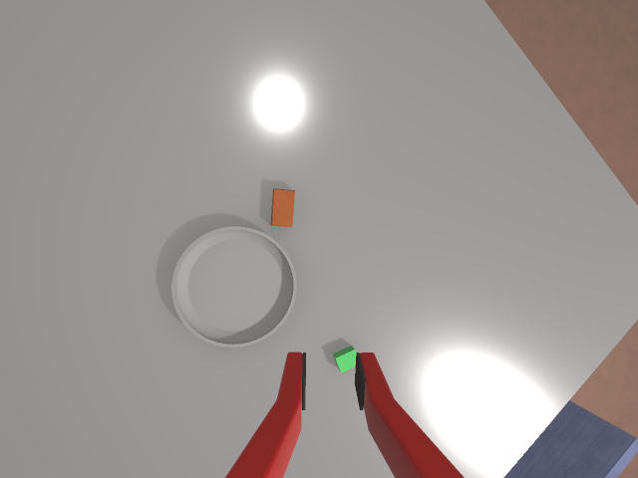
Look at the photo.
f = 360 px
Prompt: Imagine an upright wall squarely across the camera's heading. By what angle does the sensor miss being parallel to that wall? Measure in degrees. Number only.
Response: 79

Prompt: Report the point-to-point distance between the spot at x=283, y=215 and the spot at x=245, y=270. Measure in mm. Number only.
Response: 86

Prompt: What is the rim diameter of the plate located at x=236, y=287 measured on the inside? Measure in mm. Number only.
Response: 145

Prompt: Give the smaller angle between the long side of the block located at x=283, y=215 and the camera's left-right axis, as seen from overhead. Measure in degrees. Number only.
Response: 86

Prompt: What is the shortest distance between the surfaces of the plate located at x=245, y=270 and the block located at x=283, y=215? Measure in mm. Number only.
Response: 13

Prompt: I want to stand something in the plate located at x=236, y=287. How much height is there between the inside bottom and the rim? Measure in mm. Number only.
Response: 13

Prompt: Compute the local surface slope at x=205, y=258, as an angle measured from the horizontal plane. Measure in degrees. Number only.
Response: 1

